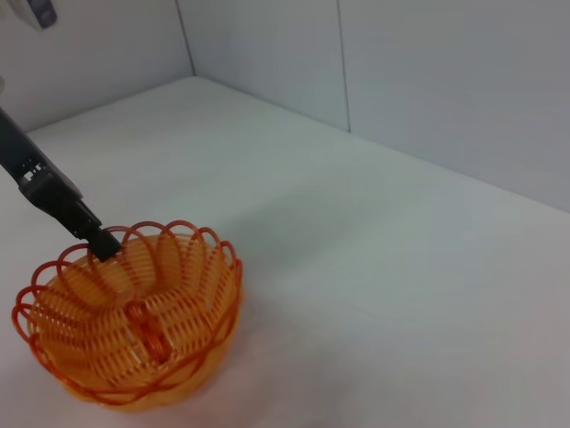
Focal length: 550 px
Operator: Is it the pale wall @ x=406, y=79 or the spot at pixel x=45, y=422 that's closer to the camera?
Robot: the spot at pixel x=45, y=422
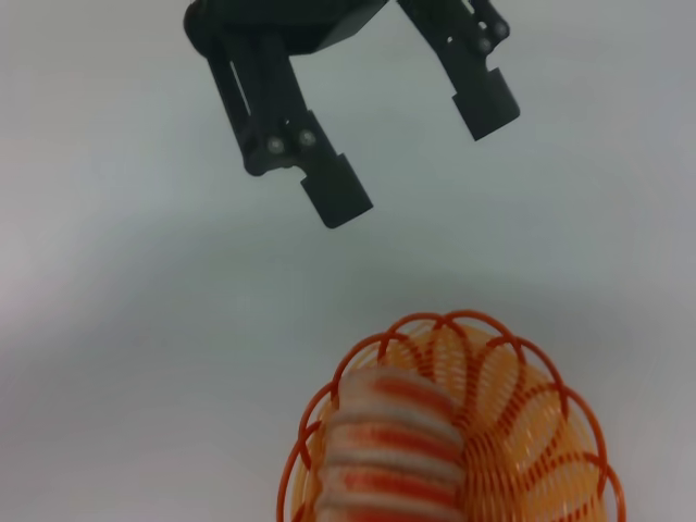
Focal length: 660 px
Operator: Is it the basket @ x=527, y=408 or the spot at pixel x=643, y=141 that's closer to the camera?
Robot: the basket @ x=527, y=408
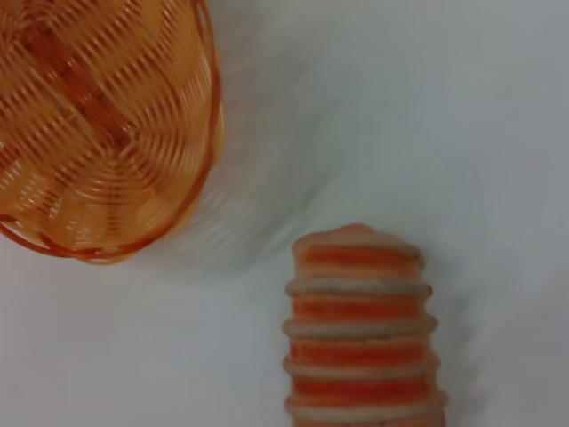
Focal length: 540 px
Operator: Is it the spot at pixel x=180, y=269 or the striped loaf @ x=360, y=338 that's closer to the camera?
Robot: the striped loaf @ x=360, y=338
